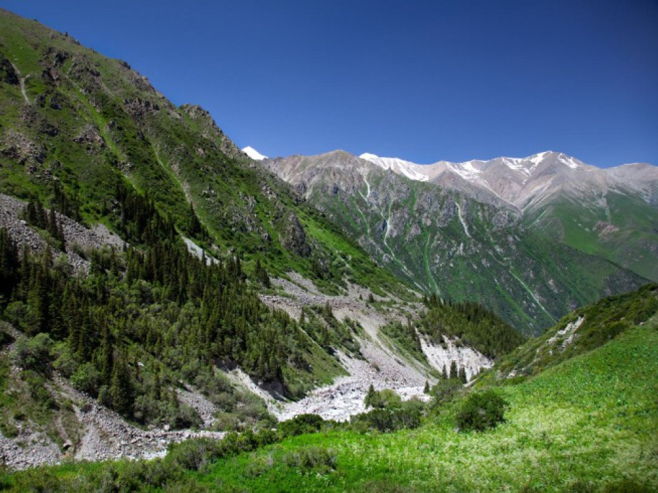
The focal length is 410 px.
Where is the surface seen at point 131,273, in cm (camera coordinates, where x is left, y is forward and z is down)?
(3067, 6341, 425)

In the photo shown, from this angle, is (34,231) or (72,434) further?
(34,231)

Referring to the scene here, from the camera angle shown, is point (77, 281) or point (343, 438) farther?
point (77, 281)

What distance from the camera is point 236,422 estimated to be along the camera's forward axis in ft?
144

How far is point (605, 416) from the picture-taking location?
22828 mm

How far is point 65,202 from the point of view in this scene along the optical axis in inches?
3061

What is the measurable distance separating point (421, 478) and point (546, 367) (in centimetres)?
3226

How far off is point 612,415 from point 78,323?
147 feet

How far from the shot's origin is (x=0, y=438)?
2698cm

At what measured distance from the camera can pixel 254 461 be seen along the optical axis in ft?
77.8

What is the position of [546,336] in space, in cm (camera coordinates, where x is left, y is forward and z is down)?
(-3463, 6488, 1441)

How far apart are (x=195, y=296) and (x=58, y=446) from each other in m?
40.9

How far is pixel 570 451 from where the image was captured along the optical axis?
20125 millimetres

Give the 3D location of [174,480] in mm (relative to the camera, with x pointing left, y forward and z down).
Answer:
(8161, 21547, 12373)

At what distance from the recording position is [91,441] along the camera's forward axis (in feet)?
103

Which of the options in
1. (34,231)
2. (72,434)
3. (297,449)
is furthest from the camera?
(34,231)

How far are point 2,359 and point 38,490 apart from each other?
1913cm

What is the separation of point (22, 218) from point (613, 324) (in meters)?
79.8

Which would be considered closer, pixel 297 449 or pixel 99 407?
pixel 297 449

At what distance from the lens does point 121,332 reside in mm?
49062

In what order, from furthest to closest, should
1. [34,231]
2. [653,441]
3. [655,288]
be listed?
[34,231] > [655,288] > [653,441]

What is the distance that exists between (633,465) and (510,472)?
495cm

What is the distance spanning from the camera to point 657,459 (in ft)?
54.2
